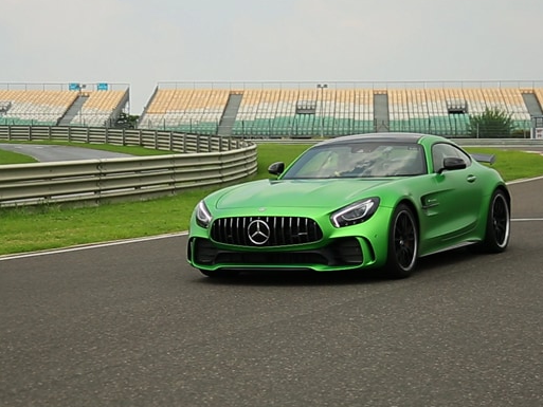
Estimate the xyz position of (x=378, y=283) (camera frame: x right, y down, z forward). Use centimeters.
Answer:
(86, 65, 929)

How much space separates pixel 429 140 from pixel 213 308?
12.6 ft

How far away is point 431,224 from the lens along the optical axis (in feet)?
33.7

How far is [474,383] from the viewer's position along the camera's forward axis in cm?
559

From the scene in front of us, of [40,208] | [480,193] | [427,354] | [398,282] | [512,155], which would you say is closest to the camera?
[427,354]

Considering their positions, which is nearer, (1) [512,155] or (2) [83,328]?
(2) [83,328]

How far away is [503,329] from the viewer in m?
7.05

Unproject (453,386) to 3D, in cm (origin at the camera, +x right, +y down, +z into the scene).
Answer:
(87, 88, 552)

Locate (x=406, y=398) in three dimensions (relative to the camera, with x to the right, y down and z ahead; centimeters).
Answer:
(62, 89, 529)

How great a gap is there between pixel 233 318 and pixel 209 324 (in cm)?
25

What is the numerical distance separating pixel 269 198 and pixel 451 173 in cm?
208

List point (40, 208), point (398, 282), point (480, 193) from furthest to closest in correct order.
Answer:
1. point (40, 208)
2. point (480, 193)
3. point (398, 282)

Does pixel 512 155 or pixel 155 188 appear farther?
pixel 512 155

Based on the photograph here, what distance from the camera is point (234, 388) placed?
18.1 ft

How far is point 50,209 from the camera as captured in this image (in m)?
18.4

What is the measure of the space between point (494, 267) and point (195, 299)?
3.05 metres

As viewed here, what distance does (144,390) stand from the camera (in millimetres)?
5487

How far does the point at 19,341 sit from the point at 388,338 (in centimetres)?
220

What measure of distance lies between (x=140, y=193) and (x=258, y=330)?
13998 millimetres

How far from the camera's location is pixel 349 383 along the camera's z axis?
5.62m

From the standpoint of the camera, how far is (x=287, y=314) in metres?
7.76

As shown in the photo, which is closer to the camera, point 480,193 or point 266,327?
point 266,327

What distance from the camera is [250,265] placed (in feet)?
31.2
